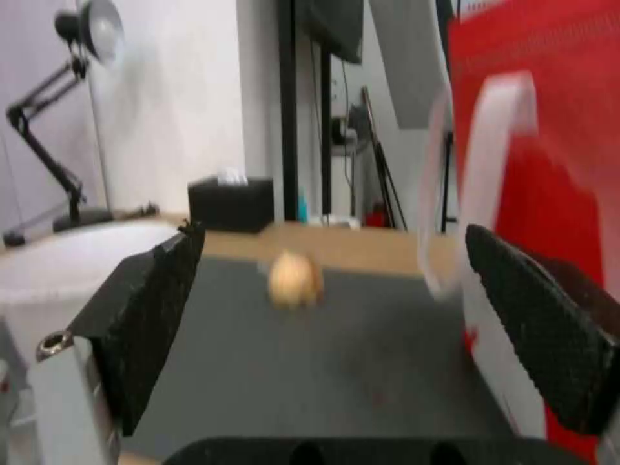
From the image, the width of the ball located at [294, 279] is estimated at 9.0 centimeters.
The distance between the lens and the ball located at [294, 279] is 49.1 centimeters.
